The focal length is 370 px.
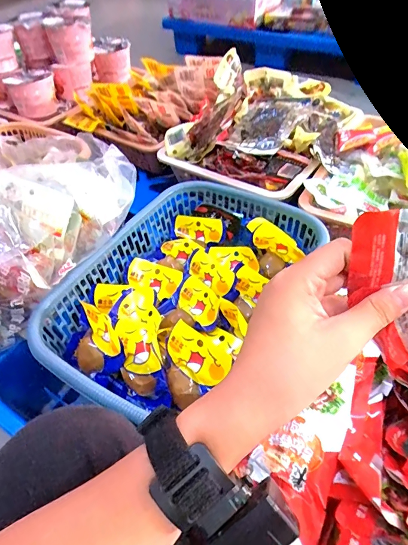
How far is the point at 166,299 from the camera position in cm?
48.3

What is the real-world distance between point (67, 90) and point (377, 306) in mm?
843

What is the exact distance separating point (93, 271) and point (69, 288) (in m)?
0.040

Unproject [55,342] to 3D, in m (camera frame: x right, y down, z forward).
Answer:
(-0.169, 0.079, 0.423)

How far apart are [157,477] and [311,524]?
0.456 ft

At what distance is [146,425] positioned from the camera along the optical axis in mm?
217

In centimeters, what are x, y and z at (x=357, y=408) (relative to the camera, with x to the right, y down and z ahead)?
(12.8, 11.3, 30.9)

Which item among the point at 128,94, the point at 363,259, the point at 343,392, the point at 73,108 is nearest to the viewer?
the point at 363,259

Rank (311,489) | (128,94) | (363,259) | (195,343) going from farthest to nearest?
(128,94), (195,343), (311,489), (363,259)

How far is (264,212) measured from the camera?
0.526 metres

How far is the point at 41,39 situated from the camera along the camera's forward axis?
2.833 feet

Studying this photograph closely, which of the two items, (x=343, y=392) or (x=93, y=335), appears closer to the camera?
(x=343, y=392)

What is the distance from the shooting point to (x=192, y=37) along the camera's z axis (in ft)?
5.305

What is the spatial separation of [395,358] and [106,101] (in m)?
0.704

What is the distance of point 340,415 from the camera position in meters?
0.296

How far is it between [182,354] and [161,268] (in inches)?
6.36

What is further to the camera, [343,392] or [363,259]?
[343,392]

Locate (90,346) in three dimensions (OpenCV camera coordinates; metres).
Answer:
(-0.122, 0.079, 0.396)

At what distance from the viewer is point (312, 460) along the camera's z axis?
0.278 m

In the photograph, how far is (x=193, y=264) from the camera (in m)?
0.498

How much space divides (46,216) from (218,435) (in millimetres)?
369

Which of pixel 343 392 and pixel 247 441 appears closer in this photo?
pixel 247 441

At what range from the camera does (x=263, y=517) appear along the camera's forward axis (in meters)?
0.204
